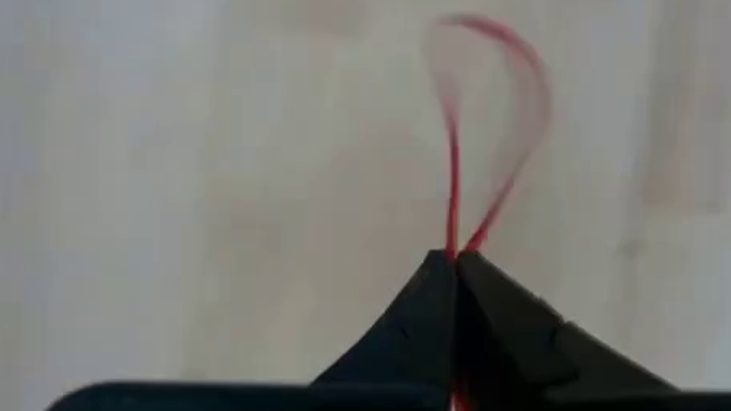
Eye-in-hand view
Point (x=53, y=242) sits 6.5 inches from the camera.
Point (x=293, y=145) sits 6.5 inches from the camera.
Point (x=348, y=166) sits 6.5 inches from the camera.
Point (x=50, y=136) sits 6.4 inches from the camera.
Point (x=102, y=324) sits 6.6 inches from the camera.
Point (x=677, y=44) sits 6.5 inches from the camera.
